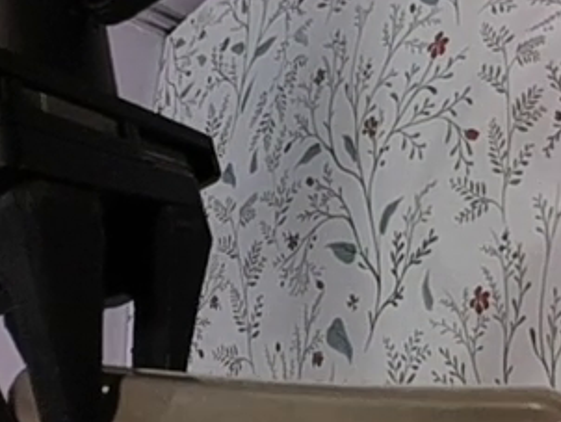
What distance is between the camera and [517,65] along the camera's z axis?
35.1 cm

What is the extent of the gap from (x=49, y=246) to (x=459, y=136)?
1.006 feet

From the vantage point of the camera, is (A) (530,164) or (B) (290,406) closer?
(B) (290,406)

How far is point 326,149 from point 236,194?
120mm

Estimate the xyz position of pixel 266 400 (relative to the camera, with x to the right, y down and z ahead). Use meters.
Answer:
(-0.003, 0.035, 0.115)

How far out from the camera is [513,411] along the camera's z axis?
9.5cm

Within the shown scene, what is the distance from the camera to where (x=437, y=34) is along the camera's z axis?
415 millimetres

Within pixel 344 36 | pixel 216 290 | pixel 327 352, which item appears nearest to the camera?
pixel 327 352

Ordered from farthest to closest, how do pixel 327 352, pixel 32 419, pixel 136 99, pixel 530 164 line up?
pixel 136 99 > pixel 327 352 > pixel 530 164 > pixel 32 419

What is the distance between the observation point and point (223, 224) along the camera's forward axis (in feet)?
1.89

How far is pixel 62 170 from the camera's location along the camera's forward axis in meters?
0.12

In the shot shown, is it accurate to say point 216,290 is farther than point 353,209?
Yes

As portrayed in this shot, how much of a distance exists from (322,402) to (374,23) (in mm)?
413

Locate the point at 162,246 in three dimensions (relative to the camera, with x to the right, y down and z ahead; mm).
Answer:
(-28, 8, 151)

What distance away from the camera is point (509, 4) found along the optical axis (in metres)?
0.37

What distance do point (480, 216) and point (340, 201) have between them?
125 millimetres

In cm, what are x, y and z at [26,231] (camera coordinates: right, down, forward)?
(-4.8, 0.4, 11.3)

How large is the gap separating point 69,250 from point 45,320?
0.01m

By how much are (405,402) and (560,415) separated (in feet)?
0.09

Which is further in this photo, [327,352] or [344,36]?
[344,36]

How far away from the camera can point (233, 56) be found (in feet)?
2.14

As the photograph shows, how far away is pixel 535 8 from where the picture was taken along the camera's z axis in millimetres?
350

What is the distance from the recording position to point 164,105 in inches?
30.28
